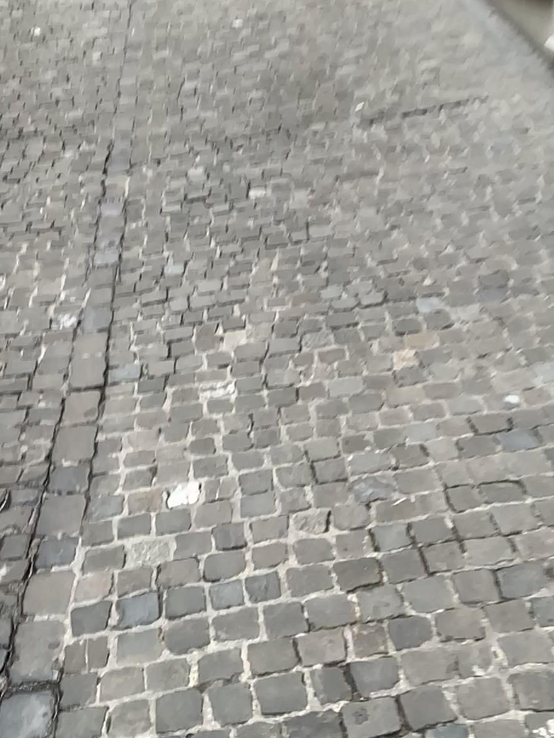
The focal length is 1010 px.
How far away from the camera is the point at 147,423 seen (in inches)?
118

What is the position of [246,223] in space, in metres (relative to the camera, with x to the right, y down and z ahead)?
(-0.12, -0.61, 4.19)

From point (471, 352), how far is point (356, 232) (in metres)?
1.06

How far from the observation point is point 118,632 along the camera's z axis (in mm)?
2277

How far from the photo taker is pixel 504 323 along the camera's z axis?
324 centimetres

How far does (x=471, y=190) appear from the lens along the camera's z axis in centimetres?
413

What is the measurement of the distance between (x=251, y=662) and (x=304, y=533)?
16.1 inches

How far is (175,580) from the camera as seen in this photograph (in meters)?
2.40

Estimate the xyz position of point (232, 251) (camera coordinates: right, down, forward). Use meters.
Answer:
(-0.17, -0.46, 3.96)

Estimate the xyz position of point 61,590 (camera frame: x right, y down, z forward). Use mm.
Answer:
(-509, 520, 2426)

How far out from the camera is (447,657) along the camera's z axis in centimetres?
212

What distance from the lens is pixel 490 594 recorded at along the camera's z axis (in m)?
2.24

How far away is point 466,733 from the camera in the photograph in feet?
6.32

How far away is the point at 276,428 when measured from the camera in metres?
2.90
